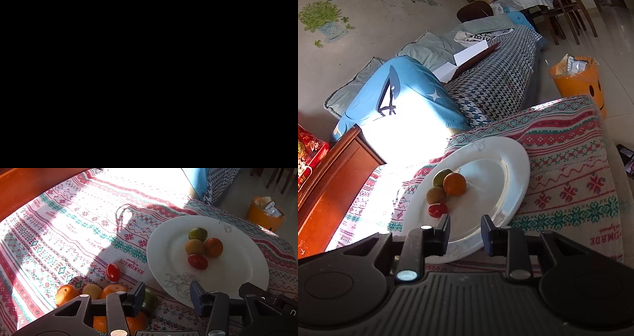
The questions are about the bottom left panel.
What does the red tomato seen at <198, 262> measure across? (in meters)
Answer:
0.020 m
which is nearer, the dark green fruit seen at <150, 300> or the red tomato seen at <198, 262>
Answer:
The dark green fruit
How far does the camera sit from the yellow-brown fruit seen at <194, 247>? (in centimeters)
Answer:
25.1 cm
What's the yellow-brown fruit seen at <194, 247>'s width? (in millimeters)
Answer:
30 mm
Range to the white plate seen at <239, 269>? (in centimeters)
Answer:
25.2 cm
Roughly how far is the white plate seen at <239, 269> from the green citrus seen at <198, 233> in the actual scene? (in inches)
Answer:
3.5 in
